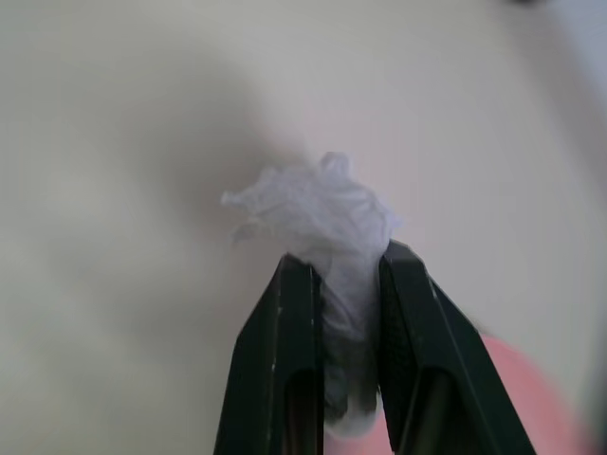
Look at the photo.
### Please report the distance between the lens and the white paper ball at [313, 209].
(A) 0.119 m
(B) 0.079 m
(B) 0.079 m

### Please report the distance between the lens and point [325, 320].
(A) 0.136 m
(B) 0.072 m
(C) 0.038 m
(B) 0.072 m

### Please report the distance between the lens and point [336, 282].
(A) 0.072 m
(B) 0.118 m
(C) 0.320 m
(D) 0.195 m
(A) 0.072 m

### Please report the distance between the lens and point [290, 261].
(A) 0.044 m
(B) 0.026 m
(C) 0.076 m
(C) 0.076 m

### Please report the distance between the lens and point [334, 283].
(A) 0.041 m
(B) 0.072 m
(B) 0.072 m

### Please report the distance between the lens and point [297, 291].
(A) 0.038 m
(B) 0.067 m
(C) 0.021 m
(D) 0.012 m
(B) 0.067 m

